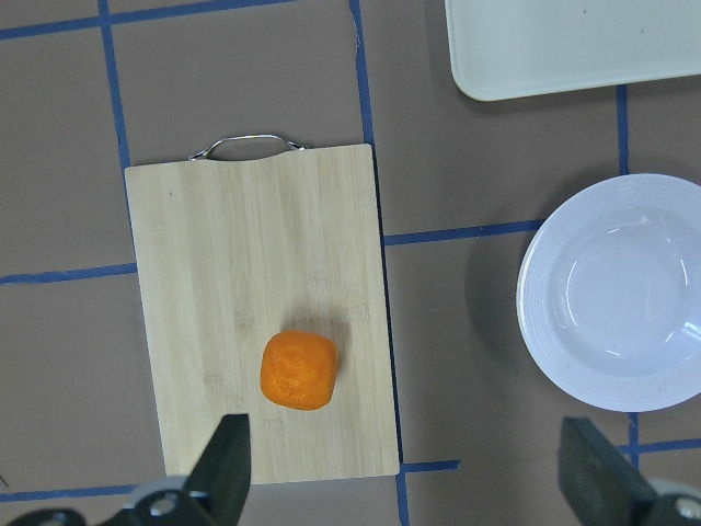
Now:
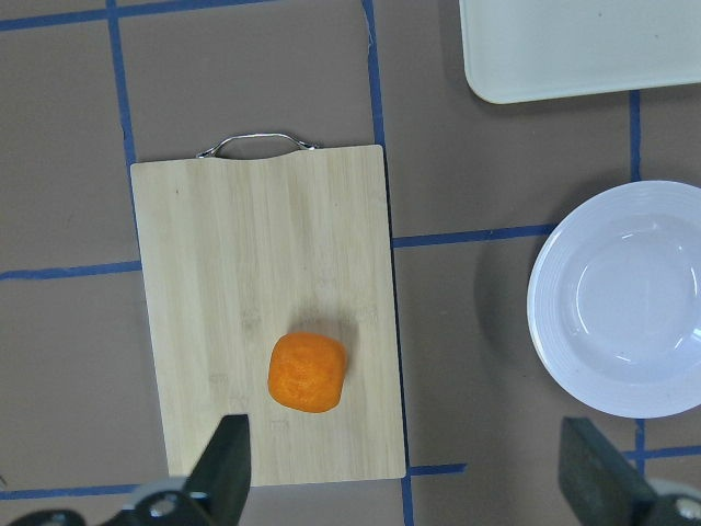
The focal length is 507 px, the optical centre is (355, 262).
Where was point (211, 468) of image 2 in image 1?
on the gripper
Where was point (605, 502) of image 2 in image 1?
on the gripper
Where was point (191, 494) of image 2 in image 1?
on the gripper
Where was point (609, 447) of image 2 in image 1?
on the gripper
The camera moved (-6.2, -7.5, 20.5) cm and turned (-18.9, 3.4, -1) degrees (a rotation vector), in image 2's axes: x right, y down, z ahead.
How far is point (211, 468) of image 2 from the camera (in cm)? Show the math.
In image 1: it moves with the camera, so can't triangulate
Depth ≈ 11.9 cm
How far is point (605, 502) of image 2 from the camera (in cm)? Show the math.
In image 1: it moves with the camera, so can't triangulate
Depth ≈ 12.0 cm
